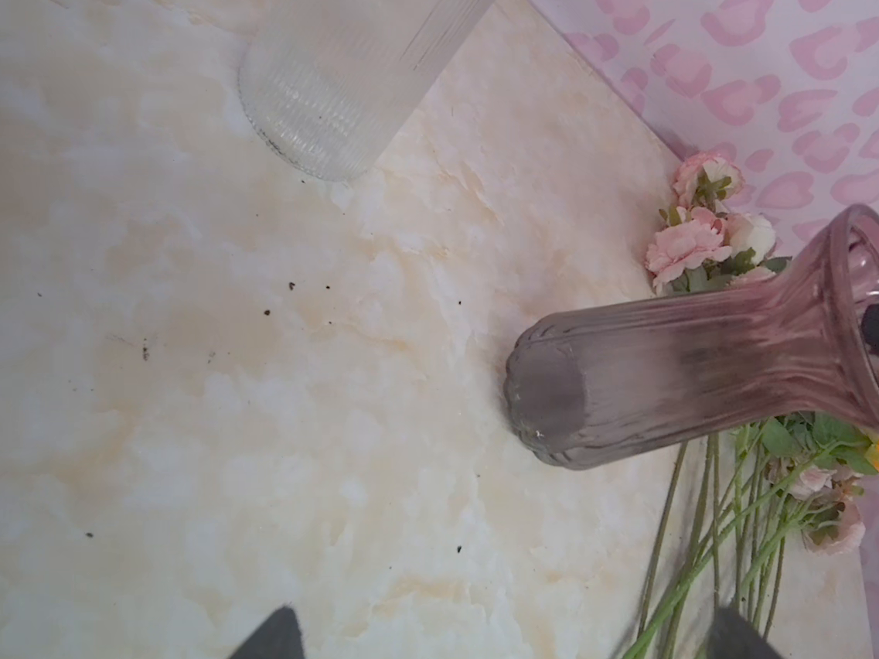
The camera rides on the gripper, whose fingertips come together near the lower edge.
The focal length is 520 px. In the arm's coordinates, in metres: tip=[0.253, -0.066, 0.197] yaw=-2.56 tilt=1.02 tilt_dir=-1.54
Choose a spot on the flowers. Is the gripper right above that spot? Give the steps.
Flowers: at (684, 247)
Spot straight below the gripper: (214, 586)
Error right in the image ≈ 0.344 m
Error up in the image ≈ 0.255 m
Image right, in the arm's axes = (cos(yaw), sin(yaw)) = (cos(-2.56), sin(-2.56)) = (-0.836, -0.549)
Image up, in the arm's axes = (-sin(yaw), cos(yaw)) = (0.549, -0.836)
Move = error right × image right + error up × image up = 0.344 × (-0.836, -0.549) + 0.255 × (0.549, -0.836) = (-0.148, -0.402) m
New position = tip + move = (0.253, -0.066) + (-0.148, -0.402) = (0.105, -0.468) m
Distance to move = √((-0.148)² + (-0.402)²) = 0.428 m
Lined up (within 0.02 m)? 0.428 ≥ 0.02, so no
